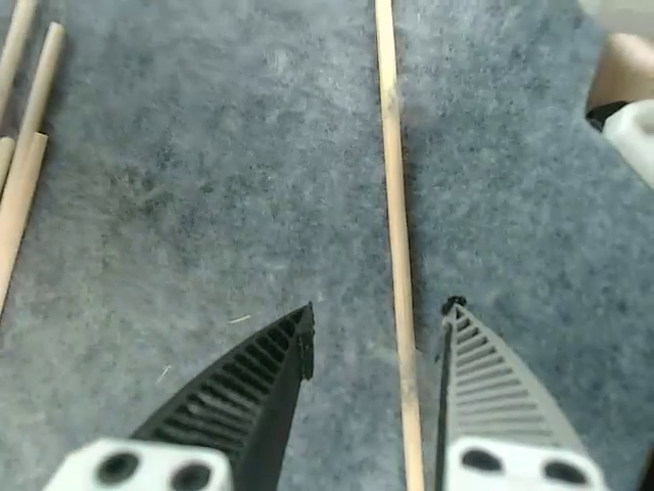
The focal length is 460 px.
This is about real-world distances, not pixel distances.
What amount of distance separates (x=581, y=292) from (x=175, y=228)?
0.454 feet

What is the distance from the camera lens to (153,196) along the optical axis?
170 mm

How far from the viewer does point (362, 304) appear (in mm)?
155

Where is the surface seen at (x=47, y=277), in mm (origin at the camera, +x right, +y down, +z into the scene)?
(-107, 13, 178)

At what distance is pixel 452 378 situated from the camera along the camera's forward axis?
9.8 centimetres

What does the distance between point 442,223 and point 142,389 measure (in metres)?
0.122

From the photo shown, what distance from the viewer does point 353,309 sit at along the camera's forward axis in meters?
0.156

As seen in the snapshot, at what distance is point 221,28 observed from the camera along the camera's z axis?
16.7cm

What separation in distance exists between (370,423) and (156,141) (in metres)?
0.125

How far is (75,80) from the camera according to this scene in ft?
0.584

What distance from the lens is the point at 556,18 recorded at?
0.484ft

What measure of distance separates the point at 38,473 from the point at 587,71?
0.240 meters

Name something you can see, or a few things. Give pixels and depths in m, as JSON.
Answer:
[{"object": "lone chopstick", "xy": [393, 205], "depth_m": 0.155}]

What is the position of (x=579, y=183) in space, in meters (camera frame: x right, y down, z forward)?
(0.079, -0.019, 0.145)

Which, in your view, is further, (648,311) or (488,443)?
(648,311)

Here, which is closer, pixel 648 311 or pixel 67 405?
pixel 648 311

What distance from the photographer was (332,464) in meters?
0.156

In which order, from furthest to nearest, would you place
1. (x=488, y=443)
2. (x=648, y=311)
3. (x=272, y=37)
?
(x=272, y=37), (x=648, y=311), (x=488, y=443)
